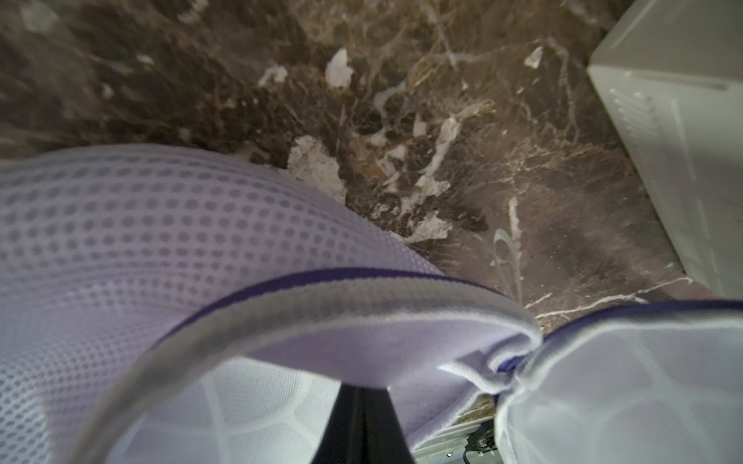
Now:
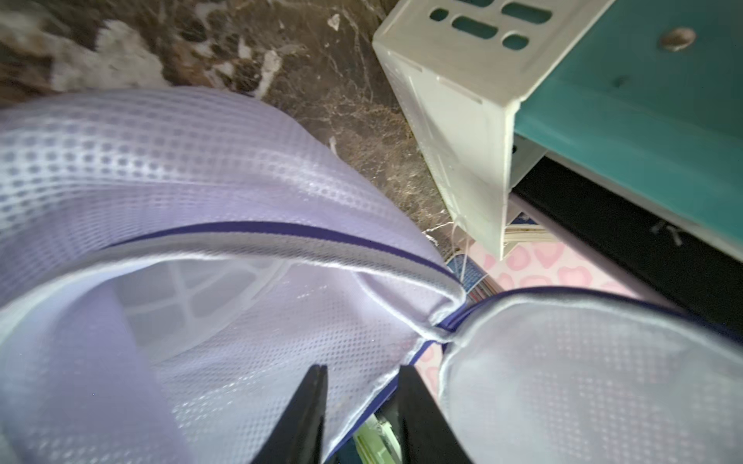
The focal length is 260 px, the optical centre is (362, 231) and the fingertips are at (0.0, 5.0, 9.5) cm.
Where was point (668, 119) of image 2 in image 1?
out of view
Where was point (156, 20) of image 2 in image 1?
[337, 124]
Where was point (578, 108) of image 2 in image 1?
out of view
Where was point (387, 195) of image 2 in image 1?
[581, 254]
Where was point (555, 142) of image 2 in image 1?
out of view
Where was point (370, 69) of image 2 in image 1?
[578, 102]
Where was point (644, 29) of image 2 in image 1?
out of view
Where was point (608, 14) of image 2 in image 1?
out of view
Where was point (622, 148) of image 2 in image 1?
out of view
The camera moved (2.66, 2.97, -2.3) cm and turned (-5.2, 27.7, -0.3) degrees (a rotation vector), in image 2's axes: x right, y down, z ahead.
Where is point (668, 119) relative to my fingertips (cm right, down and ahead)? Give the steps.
Same point in image 1: out of view, so can't triangulate
Depth by eye ≈ 8.1 cm
Right of the camera ≈ 9.5 cm
Down from the camera ≈ -3.3 cm
From the fingertips = (right, down, depth) - fingertips = (9.5, -3.3, 8.1) - (0.0, 5.0, 9.5) = (9.5, -8.3, -1.4) cm
Between the fingers? no
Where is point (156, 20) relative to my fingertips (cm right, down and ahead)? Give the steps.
Same point in image 1: (337, 124)
Lens distortion: small, but non-square pixels can throw off triangulation
Depth by eye ≈ 9.2 cm
Right of the camera ≈ -7.3 cm
Down from the camera ≈ -7.0 cm
From the fingertips = (right, down, depth) - fingertips = (-7.3, -7.0, 9.2) - (0.0, 5.0, 9.5) = (-7.3, -12.0, -0.3) cm
Between the fingers? no
